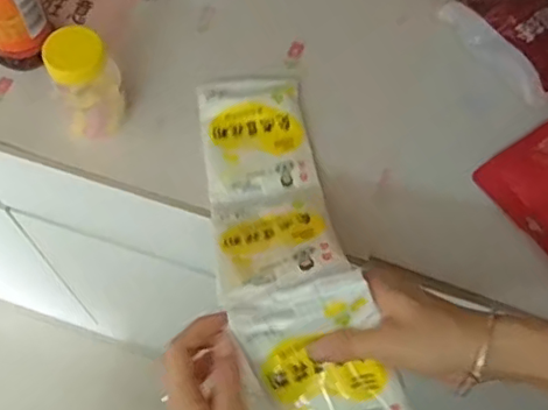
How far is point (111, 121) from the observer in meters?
0.55

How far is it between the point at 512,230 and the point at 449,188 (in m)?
0.06

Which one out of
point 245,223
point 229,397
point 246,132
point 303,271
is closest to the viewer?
point 229,397

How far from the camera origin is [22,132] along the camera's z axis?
22.00 inches

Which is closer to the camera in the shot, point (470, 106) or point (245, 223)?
point (245, 223)

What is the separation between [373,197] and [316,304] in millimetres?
178

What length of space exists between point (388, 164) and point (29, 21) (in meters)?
0.33

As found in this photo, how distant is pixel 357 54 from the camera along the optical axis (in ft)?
2.01

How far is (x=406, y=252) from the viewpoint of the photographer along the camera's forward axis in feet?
1.86

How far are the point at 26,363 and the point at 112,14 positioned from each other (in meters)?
1.27

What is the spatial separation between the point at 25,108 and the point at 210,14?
194 millimetres

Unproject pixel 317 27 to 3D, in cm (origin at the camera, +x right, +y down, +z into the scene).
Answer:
(4.2, -17.2, 61.6)

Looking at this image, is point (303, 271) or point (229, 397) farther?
point (303, 271)

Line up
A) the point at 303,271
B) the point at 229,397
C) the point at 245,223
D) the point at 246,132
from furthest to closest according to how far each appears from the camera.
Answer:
the point at 246,132 → the point at 245,223 → the point at 303,271 → the point at 229,397

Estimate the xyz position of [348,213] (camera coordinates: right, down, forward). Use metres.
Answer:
(0.065, 0.007, 0.573)

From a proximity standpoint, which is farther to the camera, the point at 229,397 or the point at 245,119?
the point at 245,119

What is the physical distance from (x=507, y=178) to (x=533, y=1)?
0.18 meters

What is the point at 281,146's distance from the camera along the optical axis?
55.9cm

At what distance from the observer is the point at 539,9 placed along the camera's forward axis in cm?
60.7

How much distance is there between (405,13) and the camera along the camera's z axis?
0.62 m

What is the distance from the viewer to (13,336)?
1628 millimetres

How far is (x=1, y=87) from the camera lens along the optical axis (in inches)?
22.89

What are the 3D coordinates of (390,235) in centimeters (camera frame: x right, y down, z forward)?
(10.0, 2.6, 57.0)
